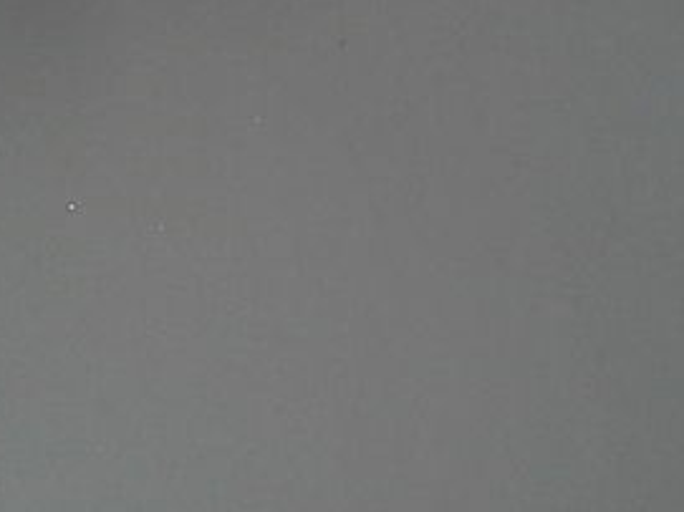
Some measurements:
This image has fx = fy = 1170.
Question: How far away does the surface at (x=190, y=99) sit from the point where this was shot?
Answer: 0.376 m

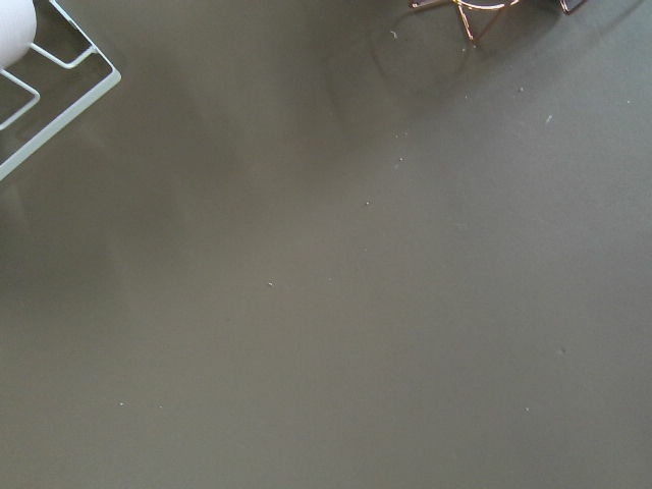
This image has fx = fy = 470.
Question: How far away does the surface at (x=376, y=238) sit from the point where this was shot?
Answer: 0.389 m

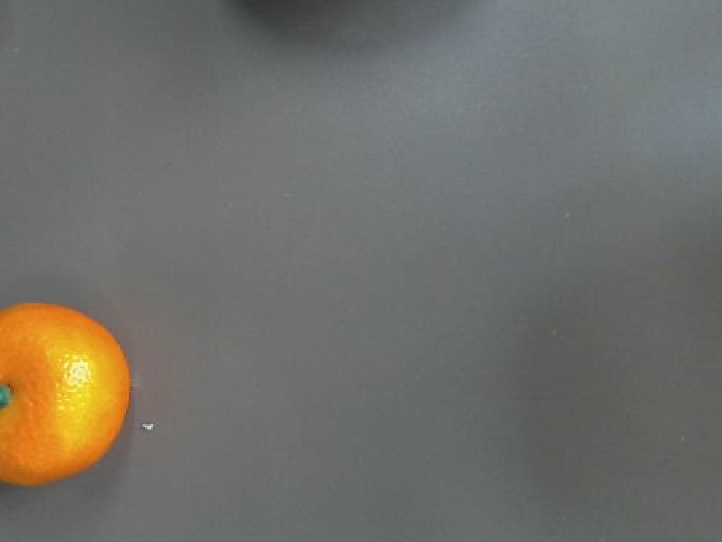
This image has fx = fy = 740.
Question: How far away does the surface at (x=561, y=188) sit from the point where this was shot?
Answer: 0.331 m

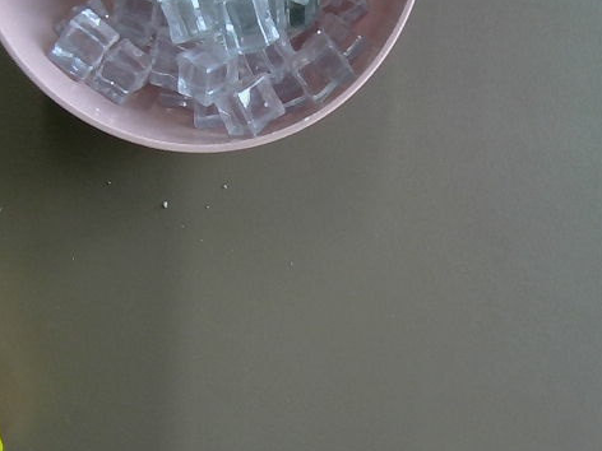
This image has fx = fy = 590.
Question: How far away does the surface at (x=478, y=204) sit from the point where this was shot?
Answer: 0.360 m

